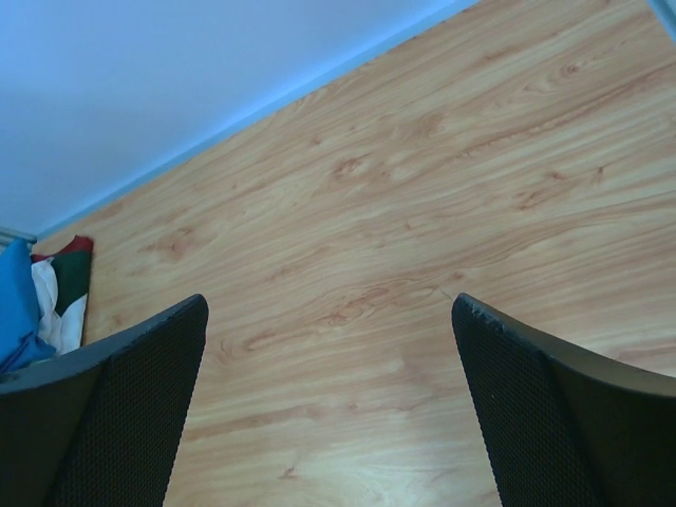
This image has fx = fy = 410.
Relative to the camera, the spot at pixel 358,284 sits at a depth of 19.1 inches.
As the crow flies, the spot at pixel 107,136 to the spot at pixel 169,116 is 4.6 inches.
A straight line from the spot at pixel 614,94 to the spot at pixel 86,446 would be 20.0 inches long.
